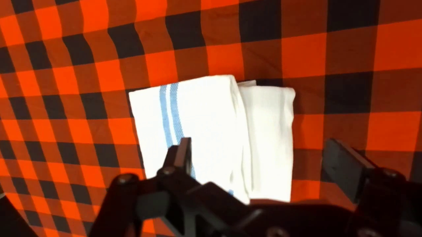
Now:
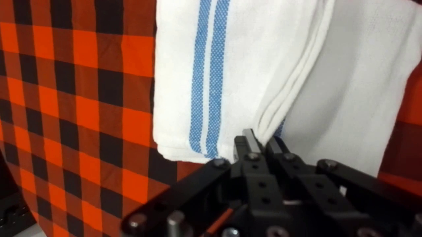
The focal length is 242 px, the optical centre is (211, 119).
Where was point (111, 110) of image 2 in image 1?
[112, 171]
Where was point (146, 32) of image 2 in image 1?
[125, 115]
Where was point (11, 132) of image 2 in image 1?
[28, 201]
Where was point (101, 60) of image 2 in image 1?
[95, 137]
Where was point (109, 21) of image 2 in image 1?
[95, 111]
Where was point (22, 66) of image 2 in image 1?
[28, 149]
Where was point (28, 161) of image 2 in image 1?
[49, 221]
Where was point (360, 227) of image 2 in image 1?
on the gripper
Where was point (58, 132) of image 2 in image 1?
[71, 194]
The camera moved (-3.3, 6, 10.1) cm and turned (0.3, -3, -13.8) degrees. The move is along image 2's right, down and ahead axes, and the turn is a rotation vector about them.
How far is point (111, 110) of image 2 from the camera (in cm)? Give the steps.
Same point in image 1: (112, 171)
Lens distortion: small
Without the rotation = (112, 171) rotated by (-0.3, 3, 13.8) degrees = (117, 148)
Disparity in y = 148 - 110 = 38 px
Pixels from centre = 148 - 119 = 29 px
Depth = (focal length * move down - pixels from centre * move ahead) / disparity = (242 * 6 - 29 * 10.1) / 38 = (1452 - 292.9) / 38 = 1159.1 / 38 = 30.5 cm
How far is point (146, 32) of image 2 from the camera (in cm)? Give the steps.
Same point in image 1: (125, 115)
Lens distortion: small
Without the rotation = (125, 115) rotated by (-0.3, 3, 13.8) degrees = (142, 98)
Disparity in y = 98 - 32 = 66 px
Pixels from centre = 98 - 119 = -21 px
Depth = (focal length * move down - pixels from centre * move ahead) / disparity = (242 * 6 - (-21) * 10.1) / 66 = (1452 - (-212.1)) / 66 = 1664.1 / 66 = 25.2 cm
